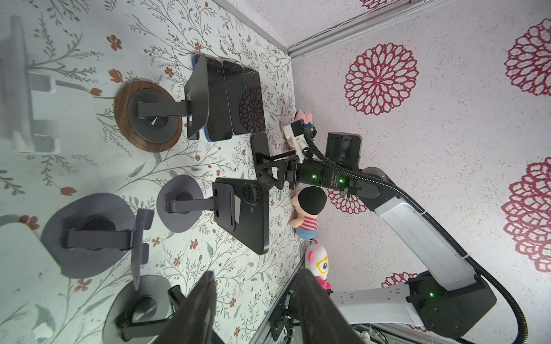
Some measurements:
In this image, how far are the gripper's fingertips from the black phone seen at [251, 197]?
(A) 62 millimeters (B) 361 millimeters (C) 111 millimeters (D) 200 millimeters
C
I need to line up with the grey-based stand seen at [87, 228]. How far sideways?
(A) right 186 millimeters (B) left 186 millimeters
B
How much approach distance remains between the fingertips and the grey-based stand seen at [87, 228]?
(A) 102 millimeters (B) 53 millimeters (C) 28 millimeters
A
